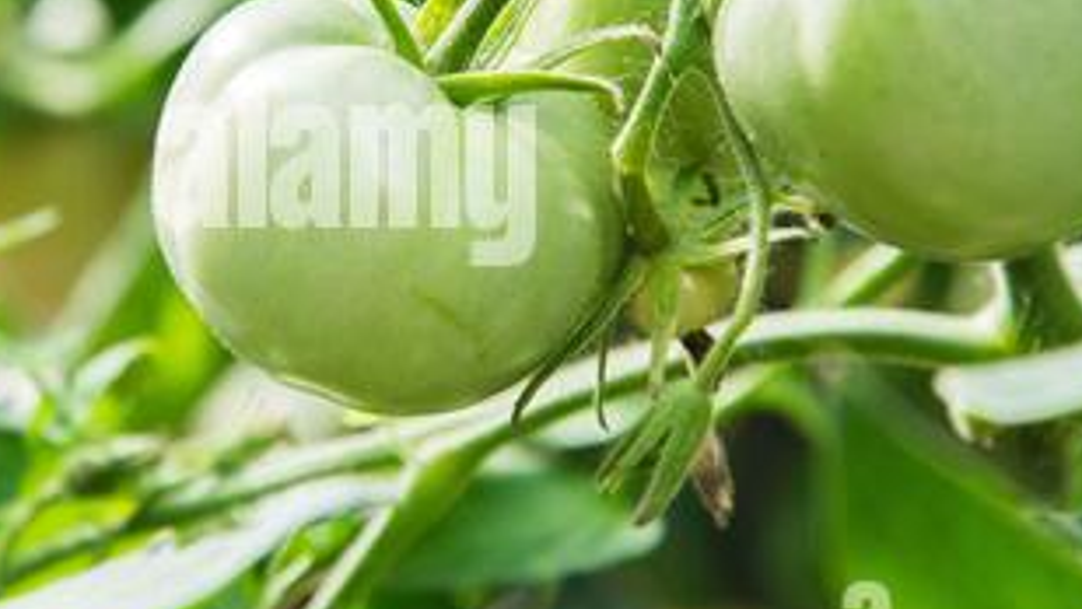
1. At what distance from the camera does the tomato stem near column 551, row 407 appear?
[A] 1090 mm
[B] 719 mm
[B] 719 mm
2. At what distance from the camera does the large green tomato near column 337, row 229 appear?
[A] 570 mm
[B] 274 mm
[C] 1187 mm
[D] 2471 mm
[A] 570 mm
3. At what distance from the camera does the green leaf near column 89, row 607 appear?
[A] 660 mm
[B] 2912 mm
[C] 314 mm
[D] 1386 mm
[A] 660 mm
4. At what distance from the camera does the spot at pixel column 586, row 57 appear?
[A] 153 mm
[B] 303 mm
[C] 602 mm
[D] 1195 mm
[C] 602 mm
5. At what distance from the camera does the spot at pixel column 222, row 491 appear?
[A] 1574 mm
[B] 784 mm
[B] 784 mm
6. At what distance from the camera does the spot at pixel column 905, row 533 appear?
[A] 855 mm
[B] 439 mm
[A] 855 mm
